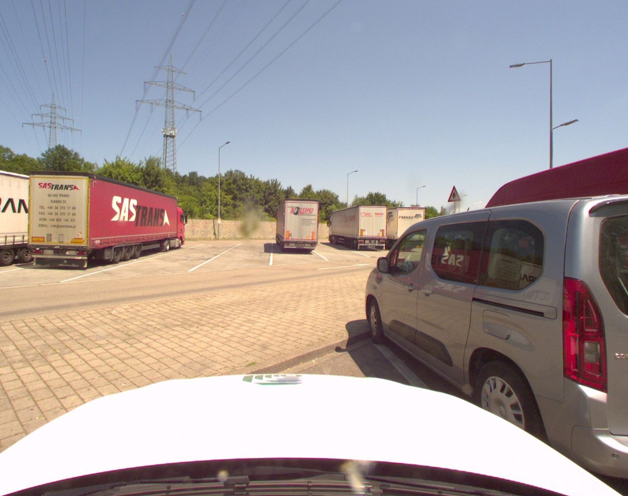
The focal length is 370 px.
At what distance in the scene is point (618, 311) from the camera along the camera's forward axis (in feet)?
7.46

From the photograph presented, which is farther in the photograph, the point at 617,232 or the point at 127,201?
the point at 127,201

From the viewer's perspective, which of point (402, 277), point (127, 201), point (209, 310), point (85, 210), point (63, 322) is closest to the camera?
point (402, 277)

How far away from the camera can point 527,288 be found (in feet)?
8.26

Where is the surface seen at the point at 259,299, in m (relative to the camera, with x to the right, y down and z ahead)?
(-1.24, 1.10, 7.83)

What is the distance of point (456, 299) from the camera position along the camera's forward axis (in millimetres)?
3281

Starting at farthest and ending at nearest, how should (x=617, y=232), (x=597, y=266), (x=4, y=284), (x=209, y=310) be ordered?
(x=4, y=284), (x=209, y=310), (x=617, y=232), (x=597, y=266)

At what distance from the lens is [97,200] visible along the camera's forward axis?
47.7 ft

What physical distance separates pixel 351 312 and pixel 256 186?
181 ft

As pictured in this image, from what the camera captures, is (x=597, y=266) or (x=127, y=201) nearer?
(x=597, y=266)

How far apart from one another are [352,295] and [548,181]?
4.35 meters

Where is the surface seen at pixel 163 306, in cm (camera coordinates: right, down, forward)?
(-296, 113, 677)

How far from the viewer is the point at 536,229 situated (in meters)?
2.54

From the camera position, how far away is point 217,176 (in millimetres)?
54859

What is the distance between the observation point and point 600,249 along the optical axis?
7.72 ft

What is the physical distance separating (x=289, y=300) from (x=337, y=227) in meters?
34.7

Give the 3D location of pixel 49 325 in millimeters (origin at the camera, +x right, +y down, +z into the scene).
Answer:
(-4080, 1175, 5155)

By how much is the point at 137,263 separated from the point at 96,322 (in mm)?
13441

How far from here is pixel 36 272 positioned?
43.1 feet

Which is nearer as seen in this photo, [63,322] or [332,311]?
[63,322]

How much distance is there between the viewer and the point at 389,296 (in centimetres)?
476

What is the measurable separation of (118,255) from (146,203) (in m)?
4.48

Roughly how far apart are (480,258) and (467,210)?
19.4 inches
